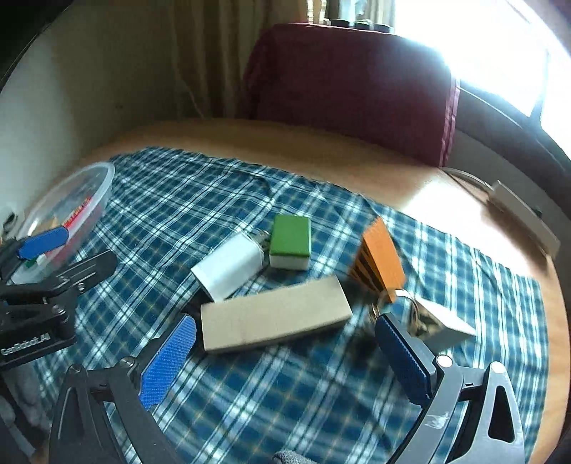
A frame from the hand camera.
**After exchanging the positions of the grey wedge at pixel (x=443, y=321) and the green-topped block at pixel (x=290, y=241), would the camera see the green-topped block at pixel (x=290, y=241) as the more distant of the two?**
No.

**Suppose a gust pushed the long wooden block at pixel (x=275, y=314) rightward in the camera's view. Would that bring it nearer to the orange wedge at pixel (x=382, y=257) side to side?**
Yes.

**In the camera view, does sliding the white charger away from the grey wedge at pixel (x=443, y=321) mean moving it right or left?**
Left.

**Which fits the blank to make this true, closer to or farther from: 'the green-topped block at pixel (x=290, y=241) is ___ the camera than the grey wedge at pixel (x=443, y=321)'?**
Farther from.

**For an arm entering from the right edge of the camera's view, which of the green-topped block at pixel (x=290, y=241) or the grey wedge at pixel (x=443, y=321) is first in line?**
The grey wedge.

**If you nudge a selection box from the orange wedge at pixel (x=382, y=257) to the green-topped block at pixel (x=290, y=241) on this image using arrow keys, do you press left or right?**
Left.

